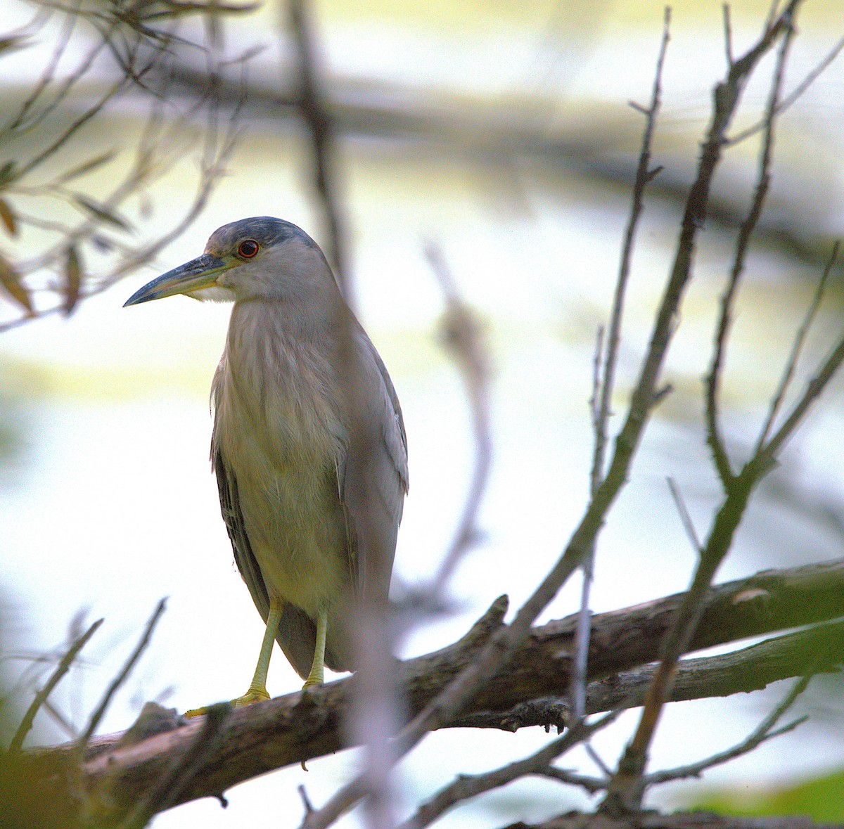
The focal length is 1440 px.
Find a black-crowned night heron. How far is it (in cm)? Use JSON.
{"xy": [295, 439], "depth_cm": 112.8}
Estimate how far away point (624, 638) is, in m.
0.80
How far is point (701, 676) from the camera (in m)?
0.90
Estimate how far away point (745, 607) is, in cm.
77.7
